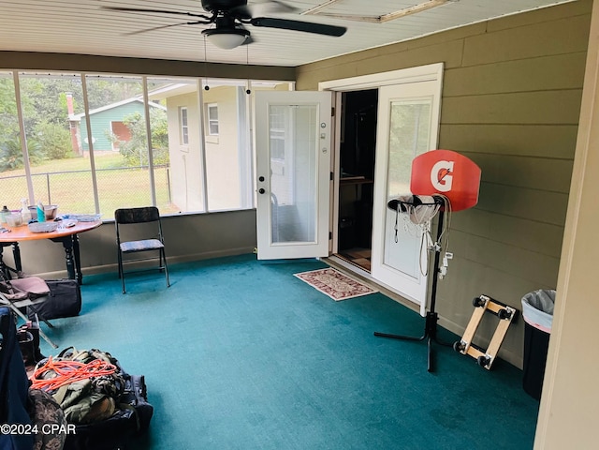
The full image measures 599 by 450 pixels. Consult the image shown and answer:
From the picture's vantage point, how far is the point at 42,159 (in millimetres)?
4629

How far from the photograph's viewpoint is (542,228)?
277 cm

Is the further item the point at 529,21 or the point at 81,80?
the point at 81,80

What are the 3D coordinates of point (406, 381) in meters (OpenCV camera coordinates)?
(0.72, 1.04, 2.88)

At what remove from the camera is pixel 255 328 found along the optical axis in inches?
142

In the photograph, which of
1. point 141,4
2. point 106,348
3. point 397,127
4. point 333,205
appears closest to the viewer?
point 141,4

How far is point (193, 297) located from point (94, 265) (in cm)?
147

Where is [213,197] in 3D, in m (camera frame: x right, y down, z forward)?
(-1.23, -0.40, 6.17)

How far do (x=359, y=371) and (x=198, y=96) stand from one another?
12.2 ft

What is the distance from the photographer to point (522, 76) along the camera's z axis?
2812 millimetres

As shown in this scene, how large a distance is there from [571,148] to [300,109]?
3071 mm

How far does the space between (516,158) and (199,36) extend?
8.52 feet

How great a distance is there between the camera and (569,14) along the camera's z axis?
251 centimetres

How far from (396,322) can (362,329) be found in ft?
1.14

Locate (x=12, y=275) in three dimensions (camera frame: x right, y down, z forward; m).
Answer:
(-2.94, 0.51, 4.42)

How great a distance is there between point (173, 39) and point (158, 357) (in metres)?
2.59

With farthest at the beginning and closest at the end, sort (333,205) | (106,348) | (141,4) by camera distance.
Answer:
1. (333,205)
2. (106,348)
3. (141,4)

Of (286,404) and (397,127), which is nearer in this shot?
(286,404)

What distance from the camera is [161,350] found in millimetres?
3264

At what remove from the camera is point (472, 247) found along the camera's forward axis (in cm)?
333

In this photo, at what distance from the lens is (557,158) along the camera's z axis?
8.63ft

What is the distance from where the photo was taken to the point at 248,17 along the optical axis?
254 centimetres
